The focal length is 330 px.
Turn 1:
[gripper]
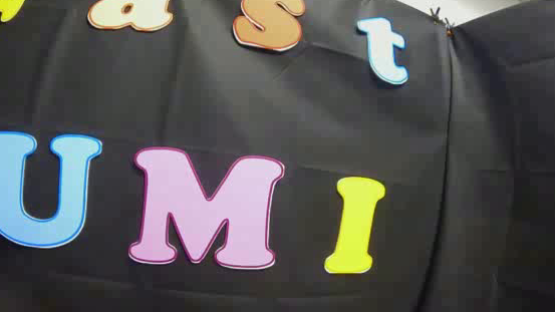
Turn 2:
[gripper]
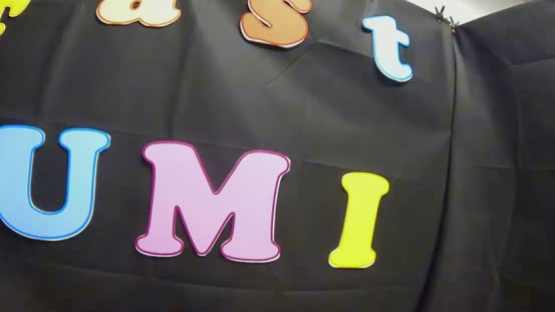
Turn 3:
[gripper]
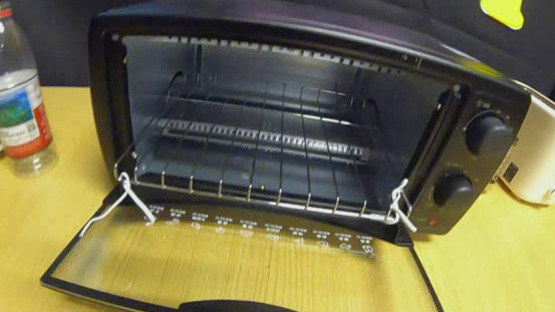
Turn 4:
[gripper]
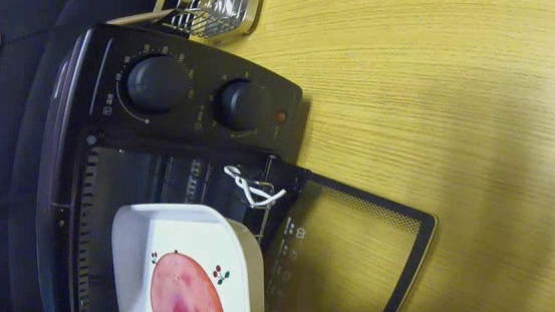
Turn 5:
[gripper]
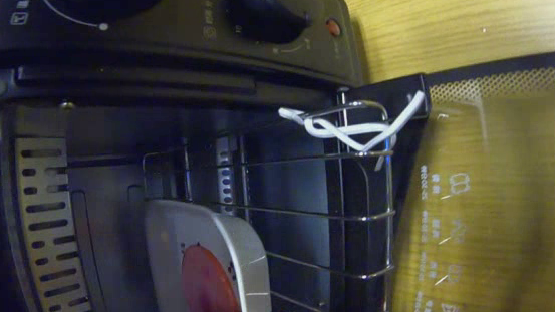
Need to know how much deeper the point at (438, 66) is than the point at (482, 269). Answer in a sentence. Measured from the camera, the point at (438, 66) sits behind the point at (482, 269) by 0.020 m.
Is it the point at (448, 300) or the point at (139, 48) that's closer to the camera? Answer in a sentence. In the depth comparison of the point at (448, 300) and the point at (139, 48), the closer one is the point at (139, 48).
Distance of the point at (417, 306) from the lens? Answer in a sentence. The distance from the camera to the point at (417, 306) is 0.151 m.
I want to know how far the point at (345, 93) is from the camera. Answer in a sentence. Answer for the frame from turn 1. The camera depth at the point at (345, 93) is 0.979 m.
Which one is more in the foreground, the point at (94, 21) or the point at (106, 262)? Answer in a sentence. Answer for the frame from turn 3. Weighing the point at (94, 21) against the point at (106, 262) for camera distance, the nearer is the point at (94, 21).
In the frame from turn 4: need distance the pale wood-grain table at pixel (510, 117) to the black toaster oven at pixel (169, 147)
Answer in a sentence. In the real scene, the pale wood-grain table at pixel (510, 117) and the black toaster oven at pixel (169, 147) are separated by 0.215 m, point to point.
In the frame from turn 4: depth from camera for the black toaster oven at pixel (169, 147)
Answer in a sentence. The distance from the camera to the black toaster oven at pixel (169, 147) is 0.200 m.
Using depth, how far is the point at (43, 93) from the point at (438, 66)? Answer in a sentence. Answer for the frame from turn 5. Measured point to point, the point at (43, 93) and the point at (438, 66) are 0.167 m apart.
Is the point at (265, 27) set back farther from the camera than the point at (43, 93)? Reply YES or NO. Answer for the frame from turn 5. YES
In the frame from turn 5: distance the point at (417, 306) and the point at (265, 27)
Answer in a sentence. The distance from the point at (417, 306) to the point at (265, 27) is 0.172 m.
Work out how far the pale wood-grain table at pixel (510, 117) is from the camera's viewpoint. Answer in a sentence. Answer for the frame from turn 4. The distance between the camera and the pale wood-grain table at pixel (510, 117) comes out to 0.164 m.
